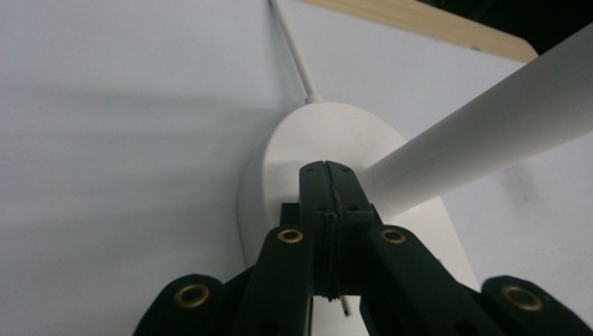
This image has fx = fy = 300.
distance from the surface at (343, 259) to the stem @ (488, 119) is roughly 5.3cm
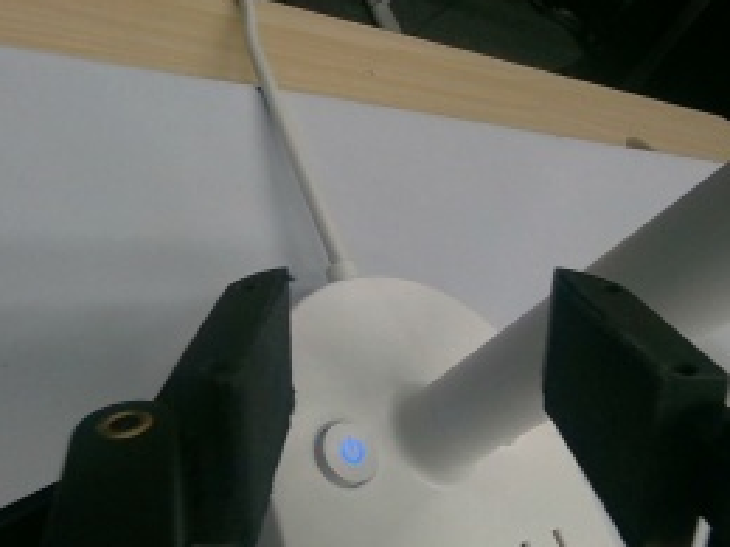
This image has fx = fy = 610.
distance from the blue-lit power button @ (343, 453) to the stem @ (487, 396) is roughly 3.6cm
